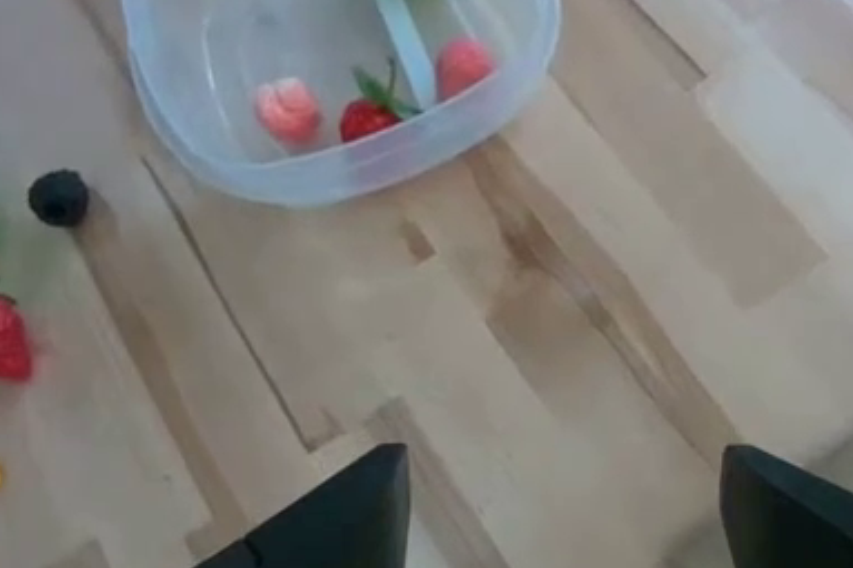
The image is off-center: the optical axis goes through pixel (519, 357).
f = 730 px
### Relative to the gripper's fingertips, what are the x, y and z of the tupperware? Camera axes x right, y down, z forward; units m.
(-0.143, -0.184, 0.243)

